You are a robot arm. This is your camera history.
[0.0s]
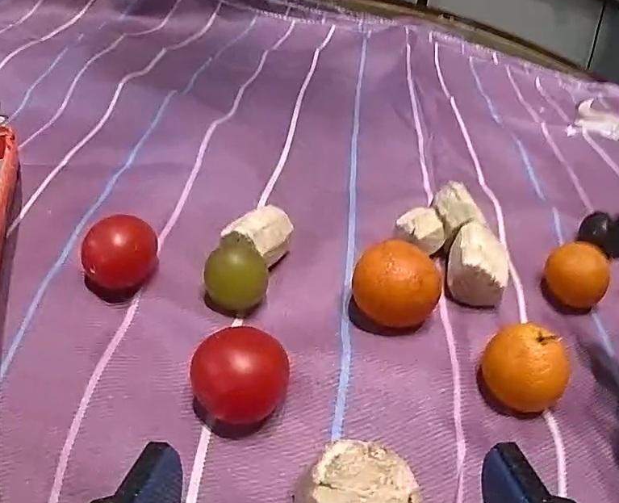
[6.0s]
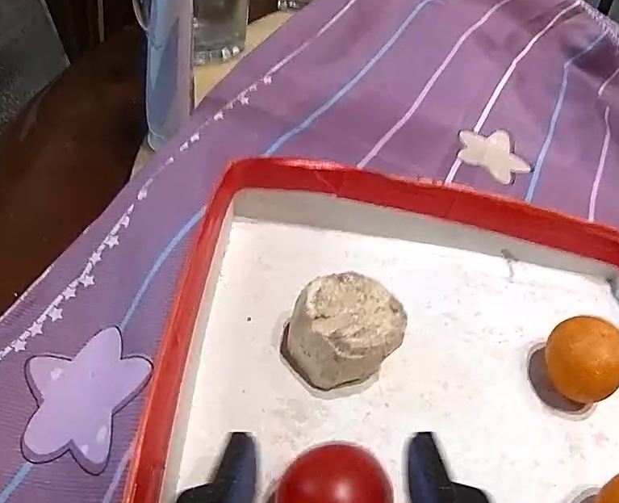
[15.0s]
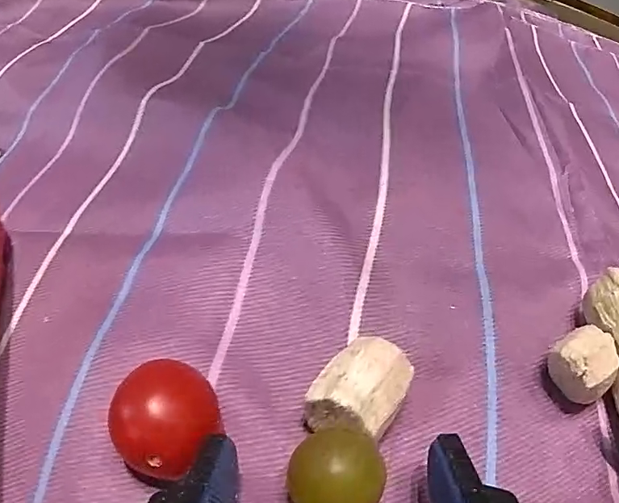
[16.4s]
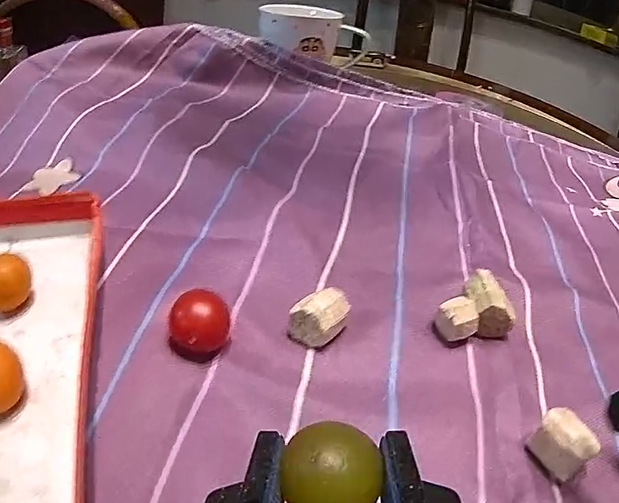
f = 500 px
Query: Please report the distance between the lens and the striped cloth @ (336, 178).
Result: 0.402 m.
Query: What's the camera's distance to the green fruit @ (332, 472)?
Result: 0.104 m.
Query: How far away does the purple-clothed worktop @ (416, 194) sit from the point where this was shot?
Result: 0.398 m.
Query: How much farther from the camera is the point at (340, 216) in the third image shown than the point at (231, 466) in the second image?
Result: 0.098 m.
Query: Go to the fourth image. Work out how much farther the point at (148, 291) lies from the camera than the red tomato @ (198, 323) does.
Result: 0.040 m.
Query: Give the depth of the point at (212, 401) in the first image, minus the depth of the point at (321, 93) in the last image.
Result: -0.430 m.
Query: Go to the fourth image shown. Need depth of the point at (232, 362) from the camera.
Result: 0.233 m.
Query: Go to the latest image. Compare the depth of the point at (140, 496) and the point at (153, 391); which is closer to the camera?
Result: The point at (140, 496).
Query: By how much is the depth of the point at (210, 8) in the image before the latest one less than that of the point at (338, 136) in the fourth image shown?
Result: 0.092 m.
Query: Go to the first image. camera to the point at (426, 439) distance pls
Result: 0.158 m.
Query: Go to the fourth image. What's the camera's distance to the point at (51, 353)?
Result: 0.223 m.
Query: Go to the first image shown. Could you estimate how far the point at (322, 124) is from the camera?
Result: 0.328 m.
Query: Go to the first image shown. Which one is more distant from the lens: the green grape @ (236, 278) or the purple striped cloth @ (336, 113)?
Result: The purple striped cloth.
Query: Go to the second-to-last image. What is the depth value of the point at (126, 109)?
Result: 0.253 m.
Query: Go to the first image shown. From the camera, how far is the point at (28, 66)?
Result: 0.348 m.
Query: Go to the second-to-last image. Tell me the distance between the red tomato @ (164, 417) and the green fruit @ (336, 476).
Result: 0.045 m.
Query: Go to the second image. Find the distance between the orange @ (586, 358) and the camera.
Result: 0.153 m.
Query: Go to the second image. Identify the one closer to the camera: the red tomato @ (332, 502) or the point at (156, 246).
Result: The red tomato @ (332, 502).
